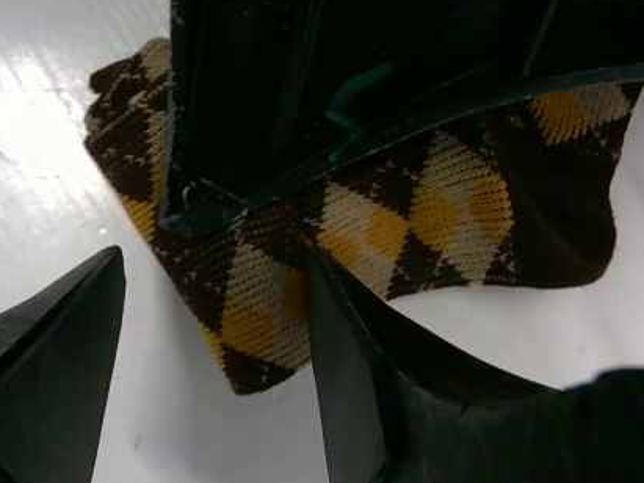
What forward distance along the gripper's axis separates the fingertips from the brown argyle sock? 2 centimetres
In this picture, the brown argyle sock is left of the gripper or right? right
